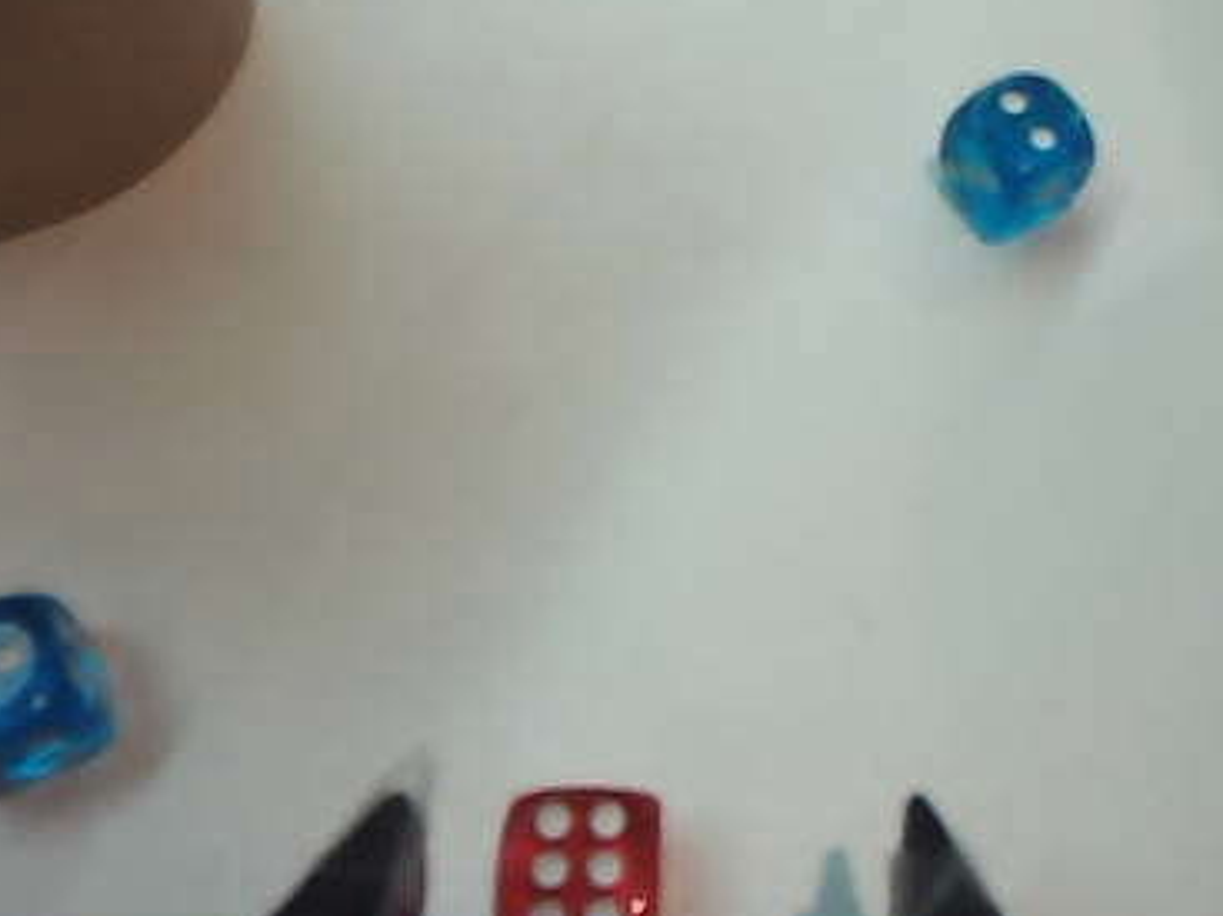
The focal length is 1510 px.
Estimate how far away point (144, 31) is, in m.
0.136
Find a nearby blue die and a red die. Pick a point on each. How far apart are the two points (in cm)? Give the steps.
Nearby blue die: pixel (11, 691), depth ≈ 11.3 cm
Red die: pixel (581, 884), depth ≈ 10.9 cm
Gap in the image plane ≈ 4.5 cm
Depth gap = 11.3 − 10.9 = 0.4 cm
Total distance = √(gap in the image plane² + depth gap²) = √(4.5² + 0.4²) = 4.5 cm
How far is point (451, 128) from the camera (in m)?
0.154
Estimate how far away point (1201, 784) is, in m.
0.127
